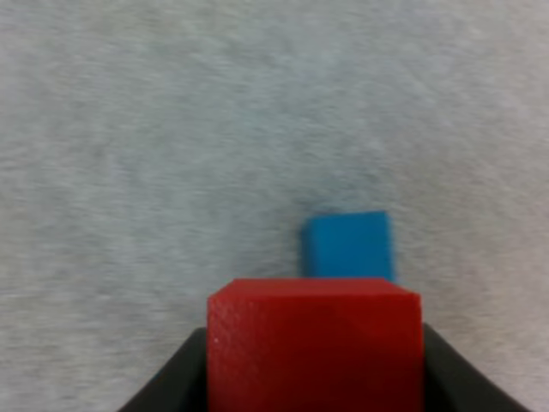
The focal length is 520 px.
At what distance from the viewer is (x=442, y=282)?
304 mm

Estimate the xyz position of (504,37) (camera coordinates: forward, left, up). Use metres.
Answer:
(0.345, -0.147, 0.116)

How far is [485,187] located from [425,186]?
0.128 ft

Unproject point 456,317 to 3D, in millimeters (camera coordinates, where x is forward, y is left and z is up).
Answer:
(301, -101, -59)

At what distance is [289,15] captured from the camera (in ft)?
1.066

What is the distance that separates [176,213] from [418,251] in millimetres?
141

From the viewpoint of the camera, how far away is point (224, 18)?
31.8 cm

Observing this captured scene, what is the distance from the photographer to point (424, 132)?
322mm

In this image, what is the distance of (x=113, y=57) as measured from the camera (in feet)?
0.991

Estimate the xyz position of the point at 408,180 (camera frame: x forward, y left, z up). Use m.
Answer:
(0.314, -0.077, 0.020)

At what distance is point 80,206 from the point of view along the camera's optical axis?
28.1cm

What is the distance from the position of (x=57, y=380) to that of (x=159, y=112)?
15.1cm

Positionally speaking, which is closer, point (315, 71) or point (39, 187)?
point (39, 187)

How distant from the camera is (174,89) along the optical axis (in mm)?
303

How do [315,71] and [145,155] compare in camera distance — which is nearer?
[145,155]

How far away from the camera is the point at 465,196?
317 mm

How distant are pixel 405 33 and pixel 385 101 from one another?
49 millimetres

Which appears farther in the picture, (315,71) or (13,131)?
(315,71)

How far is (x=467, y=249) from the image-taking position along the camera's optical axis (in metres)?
0.310

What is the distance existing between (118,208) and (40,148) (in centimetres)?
5.3

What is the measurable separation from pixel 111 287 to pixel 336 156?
0.479 feet
